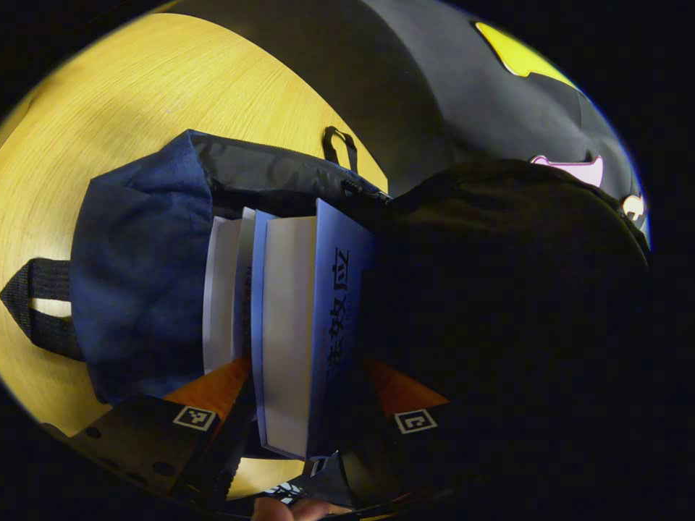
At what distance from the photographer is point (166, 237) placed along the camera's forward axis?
0.099m

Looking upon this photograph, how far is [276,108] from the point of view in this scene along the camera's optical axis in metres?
0.211

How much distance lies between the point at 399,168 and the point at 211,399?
54.9 centimetres

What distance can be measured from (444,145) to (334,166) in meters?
0.326

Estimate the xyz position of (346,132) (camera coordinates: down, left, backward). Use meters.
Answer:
(-0.273, -0.007, -0.368)

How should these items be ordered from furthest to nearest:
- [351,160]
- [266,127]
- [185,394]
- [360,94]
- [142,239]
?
1. [351,160]
2. [360,94]
3. [266,127]
4. [142,239]
5. [185,394]

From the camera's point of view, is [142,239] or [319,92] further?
[319,92]

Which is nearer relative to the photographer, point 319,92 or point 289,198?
point 289,198

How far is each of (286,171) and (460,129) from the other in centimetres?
35.5

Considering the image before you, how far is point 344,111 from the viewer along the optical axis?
33.4 cm

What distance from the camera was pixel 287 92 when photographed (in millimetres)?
222

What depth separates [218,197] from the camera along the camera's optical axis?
12.2 cm

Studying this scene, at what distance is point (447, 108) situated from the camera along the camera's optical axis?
266 millimetres

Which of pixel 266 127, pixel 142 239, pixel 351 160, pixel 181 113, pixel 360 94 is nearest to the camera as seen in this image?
pixel 142 239

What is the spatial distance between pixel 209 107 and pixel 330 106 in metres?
0.258

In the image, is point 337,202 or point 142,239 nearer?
point 142,239

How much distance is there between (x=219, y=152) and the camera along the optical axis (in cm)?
11.2

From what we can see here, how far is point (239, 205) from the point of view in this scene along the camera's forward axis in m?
0.135

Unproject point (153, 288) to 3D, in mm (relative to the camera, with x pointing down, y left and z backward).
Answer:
(18, 106, -93)

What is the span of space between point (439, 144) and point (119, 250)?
0.488 metres

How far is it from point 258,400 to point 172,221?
0.116 metres

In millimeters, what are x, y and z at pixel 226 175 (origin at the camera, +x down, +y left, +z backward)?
(-60, 71, -117)

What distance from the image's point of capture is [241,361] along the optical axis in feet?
0.347
